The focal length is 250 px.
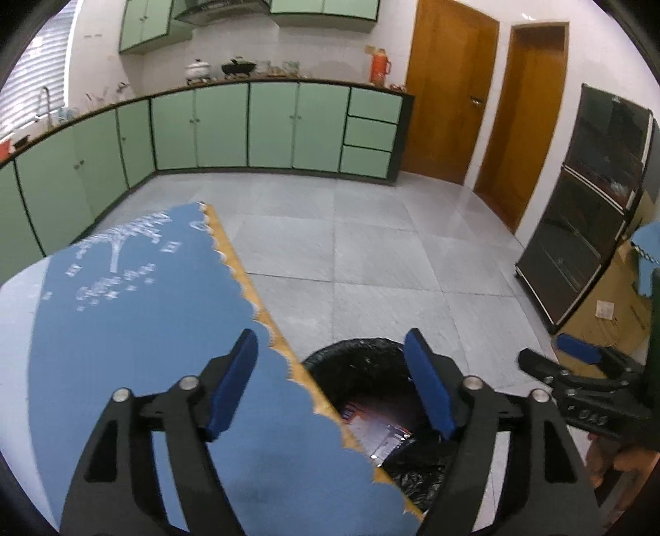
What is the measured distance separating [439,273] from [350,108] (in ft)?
4.20

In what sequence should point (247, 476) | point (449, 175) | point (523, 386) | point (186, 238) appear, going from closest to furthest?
point (247, 476)
point (186, 238)
point (523, 386)
point (449, 175)

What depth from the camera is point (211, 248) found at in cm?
31.5

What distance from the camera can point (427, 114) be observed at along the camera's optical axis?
1.96 m

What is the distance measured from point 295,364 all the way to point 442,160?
8.699 feet

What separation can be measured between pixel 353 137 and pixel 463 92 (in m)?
1.33

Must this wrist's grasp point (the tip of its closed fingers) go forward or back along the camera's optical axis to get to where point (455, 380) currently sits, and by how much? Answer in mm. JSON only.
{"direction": "back", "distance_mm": 54}

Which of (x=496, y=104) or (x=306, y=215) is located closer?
(x=306, y=215)

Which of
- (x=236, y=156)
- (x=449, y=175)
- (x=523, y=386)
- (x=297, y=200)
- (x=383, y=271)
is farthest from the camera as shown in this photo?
(x=449, y=175)

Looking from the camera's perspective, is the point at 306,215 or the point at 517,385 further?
the point at 306,215

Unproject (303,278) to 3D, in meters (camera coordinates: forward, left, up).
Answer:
(1.028, 0.115, -0.034)

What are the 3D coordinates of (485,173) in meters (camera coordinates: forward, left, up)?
(2.136, -1.581, 0.998)

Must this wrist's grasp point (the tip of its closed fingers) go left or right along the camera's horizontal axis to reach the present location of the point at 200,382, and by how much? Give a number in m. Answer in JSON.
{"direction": "left", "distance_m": 0.043}

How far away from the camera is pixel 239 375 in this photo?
86 millimetres

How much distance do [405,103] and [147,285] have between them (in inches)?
74.36

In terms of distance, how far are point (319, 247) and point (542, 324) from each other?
123.3cm

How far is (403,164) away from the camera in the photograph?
2.32m

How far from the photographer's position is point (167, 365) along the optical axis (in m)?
0.18

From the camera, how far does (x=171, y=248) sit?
0.30 m

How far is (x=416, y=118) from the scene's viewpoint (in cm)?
200.2

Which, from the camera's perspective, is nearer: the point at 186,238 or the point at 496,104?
the point at 186,238

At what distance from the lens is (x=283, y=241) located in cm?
120.0

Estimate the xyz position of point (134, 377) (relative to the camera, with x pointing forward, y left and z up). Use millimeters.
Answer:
(160, 177, -96)

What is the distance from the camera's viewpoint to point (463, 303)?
40.04 inches

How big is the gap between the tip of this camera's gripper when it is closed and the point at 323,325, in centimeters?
74.8

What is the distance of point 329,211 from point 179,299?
1312mm

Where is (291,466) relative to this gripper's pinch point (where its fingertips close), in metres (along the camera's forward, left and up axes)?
(0.007, 0.029, -0.103)
